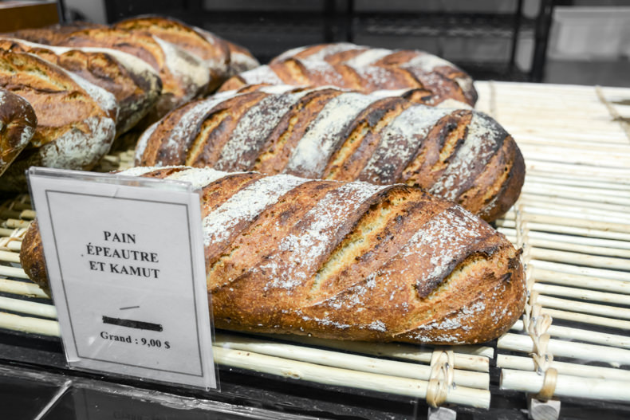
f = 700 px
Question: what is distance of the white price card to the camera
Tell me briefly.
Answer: Looks like 41.2 cm.

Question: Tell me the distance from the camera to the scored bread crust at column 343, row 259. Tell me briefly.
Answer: Around 49.1 cm.

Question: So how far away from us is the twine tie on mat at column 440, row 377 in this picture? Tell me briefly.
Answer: Roughly 45.6 cm from the viewpoint.

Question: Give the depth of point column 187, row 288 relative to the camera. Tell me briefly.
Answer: The depth is 40.7 cm.

